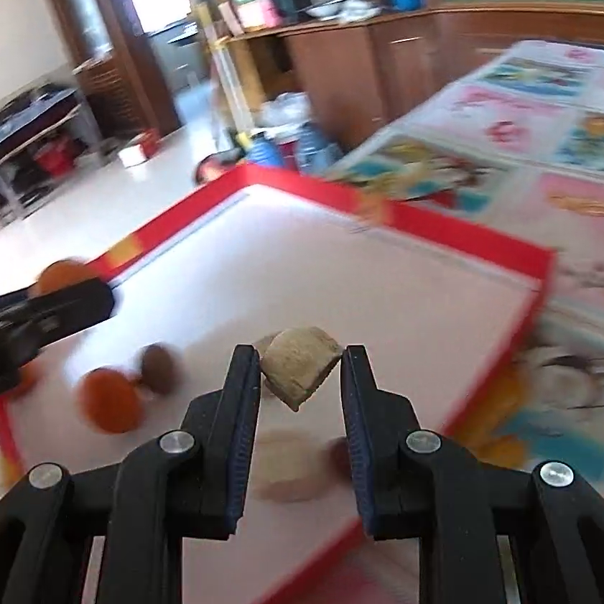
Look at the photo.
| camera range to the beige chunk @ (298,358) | 0.11 m |
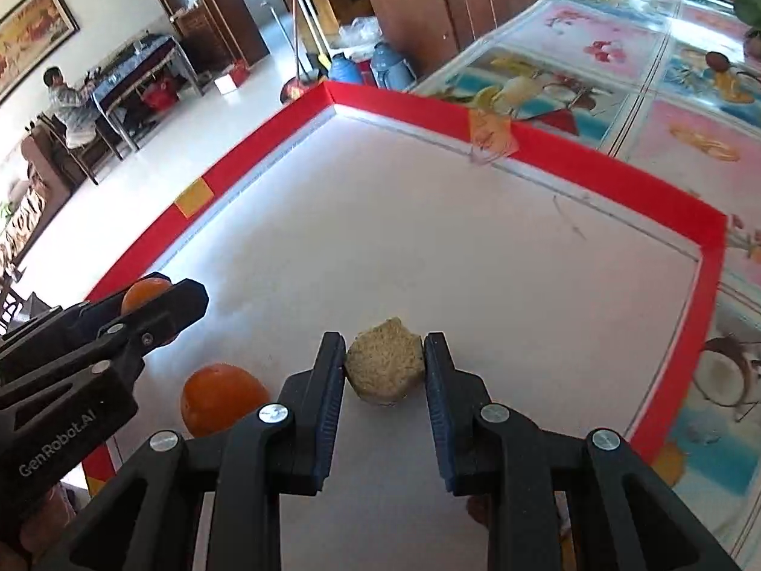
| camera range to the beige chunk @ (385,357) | 0.11 m |
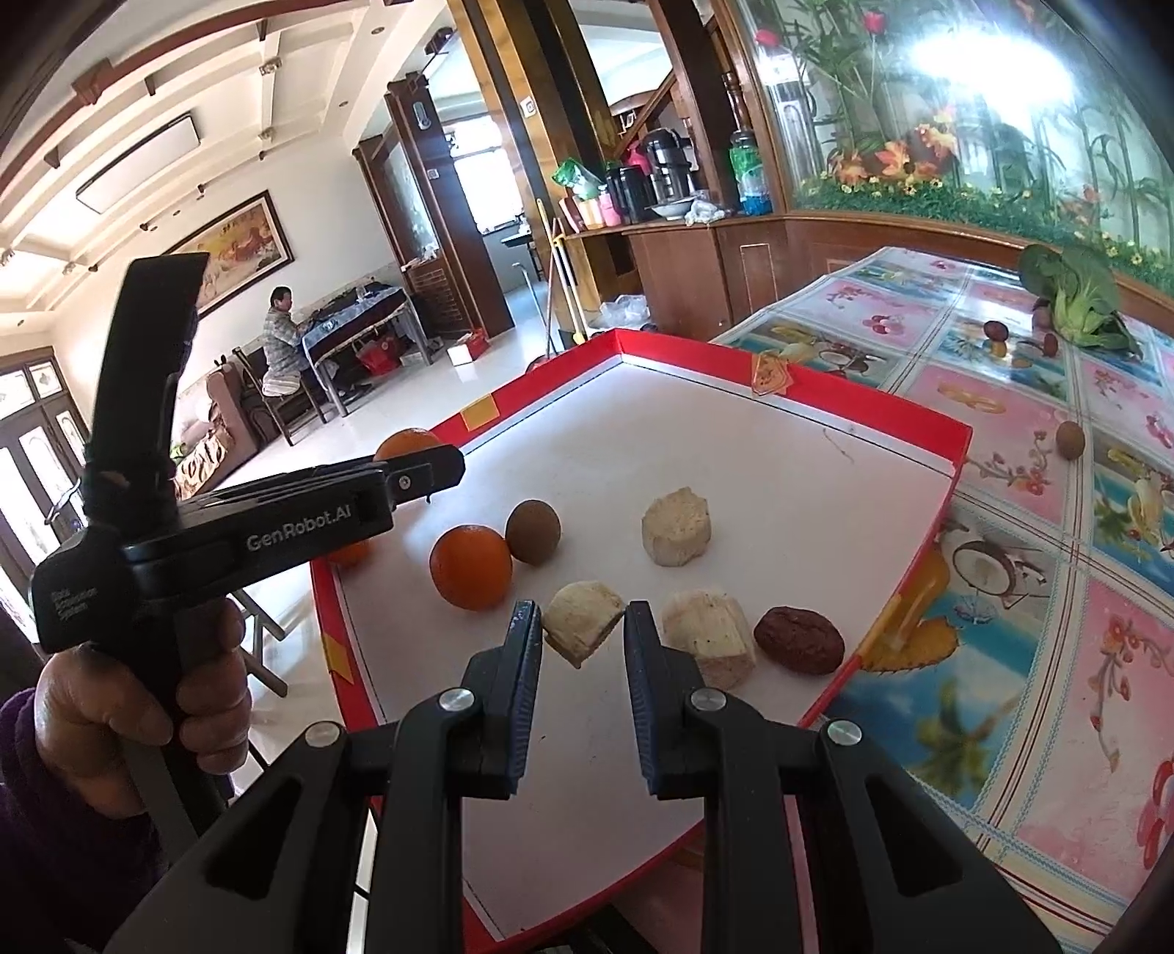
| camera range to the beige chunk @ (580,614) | 0.11 m |
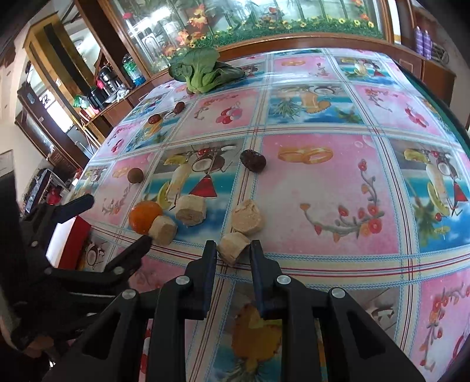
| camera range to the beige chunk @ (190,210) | 0.14 m |
